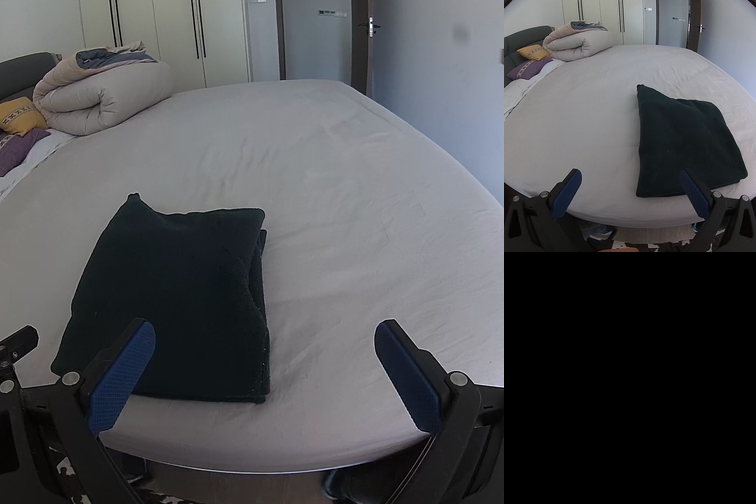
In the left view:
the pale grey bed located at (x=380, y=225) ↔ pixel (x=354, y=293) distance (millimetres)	110
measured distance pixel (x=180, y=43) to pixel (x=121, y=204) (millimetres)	2572
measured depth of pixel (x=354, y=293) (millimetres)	224
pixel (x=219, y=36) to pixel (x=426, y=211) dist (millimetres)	2648
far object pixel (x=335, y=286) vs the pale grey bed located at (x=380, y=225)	pale grey bed located at (x=380, y=225)
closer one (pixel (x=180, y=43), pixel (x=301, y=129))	pixel (x=301, y=129)
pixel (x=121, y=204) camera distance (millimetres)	398
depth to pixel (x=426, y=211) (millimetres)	300
